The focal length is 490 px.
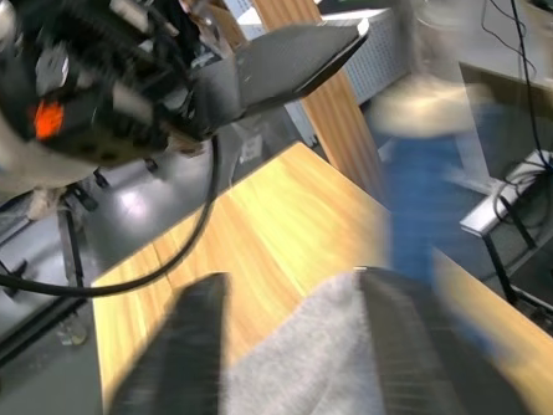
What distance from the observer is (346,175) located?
0.50 m

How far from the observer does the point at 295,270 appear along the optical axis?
42.6 cm

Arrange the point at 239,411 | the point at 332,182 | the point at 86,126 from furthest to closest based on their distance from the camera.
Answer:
the point at 332,182 > the point at 239,411 > the point at 86,126

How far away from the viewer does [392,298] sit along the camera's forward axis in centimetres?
8.4

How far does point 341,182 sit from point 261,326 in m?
0.17

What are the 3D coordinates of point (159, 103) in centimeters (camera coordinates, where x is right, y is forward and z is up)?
(-4.4, 18.0, 3.9)

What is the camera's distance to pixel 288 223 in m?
0.48

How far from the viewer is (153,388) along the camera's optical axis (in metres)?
0.07

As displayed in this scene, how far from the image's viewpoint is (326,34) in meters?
0.17

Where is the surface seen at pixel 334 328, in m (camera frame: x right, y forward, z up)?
(0.043, 0.356, -0.090)

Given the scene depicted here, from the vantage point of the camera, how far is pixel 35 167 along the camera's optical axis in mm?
176

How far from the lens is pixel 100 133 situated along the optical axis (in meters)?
0.16

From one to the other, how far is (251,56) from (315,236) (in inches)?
10.74

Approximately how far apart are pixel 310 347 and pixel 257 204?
0.683ft

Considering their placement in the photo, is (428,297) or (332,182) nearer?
(428,297)

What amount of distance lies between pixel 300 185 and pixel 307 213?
1.91 inches

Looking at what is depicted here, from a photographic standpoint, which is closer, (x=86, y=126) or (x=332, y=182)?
(x=86, y=126)

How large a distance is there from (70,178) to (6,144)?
1.15 inches

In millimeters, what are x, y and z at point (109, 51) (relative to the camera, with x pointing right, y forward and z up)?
(-58, 167, 54)

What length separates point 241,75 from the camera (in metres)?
0.19

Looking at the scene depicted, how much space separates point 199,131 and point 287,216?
0.30 m

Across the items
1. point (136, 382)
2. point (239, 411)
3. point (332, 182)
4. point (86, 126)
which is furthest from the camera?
point (332, 182)

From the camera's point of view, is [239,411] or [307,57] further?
[239,411]
